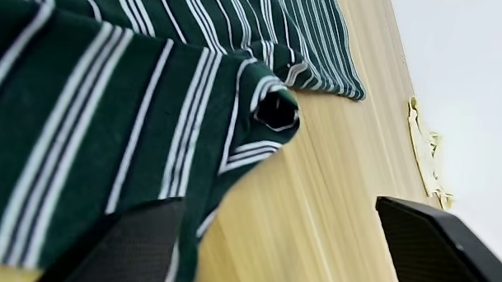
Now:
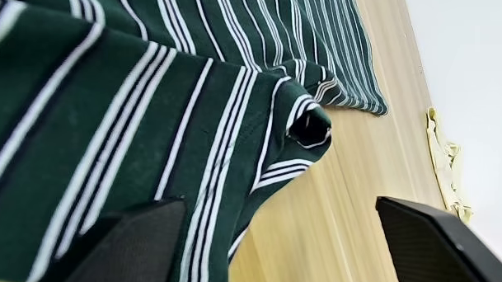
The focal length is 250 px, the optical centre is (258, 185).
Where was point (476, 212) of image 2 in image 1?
[457, 200]
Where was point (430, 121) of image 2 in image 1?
[412, 110]
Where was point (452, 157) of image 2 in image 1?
[434, 146]
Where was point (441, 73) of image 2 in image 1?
[425, 59]
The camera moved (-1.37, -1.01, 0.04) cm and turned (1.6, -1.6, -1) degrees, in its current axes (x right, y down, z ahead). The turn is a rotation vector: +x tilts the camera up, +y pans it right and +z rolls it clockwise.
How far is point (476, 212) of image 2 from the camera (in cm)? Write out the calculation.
Match in image 1: (457, 200)
Lens distortion: small
With the camera's turn undone = (457, 200) rotated by (-1.6, 1.6, 1) degrees = (469, 211)
Disparity in x = 469 − 476 = -7 px, too small to triangulate
Depth ≈ 58.8 cm
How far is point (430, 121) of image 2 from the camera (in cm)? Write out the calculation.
Match in image 1: (412, 110)
Lens distortion: small
With the camera's turn undone = (412, 110) rotated by (-1.6, 1.6, 1) degrees = (422, 119)
Disparity in x = 422 − 430 = -8 px, too small to triangulate
Depth ≈ 56.8 cm
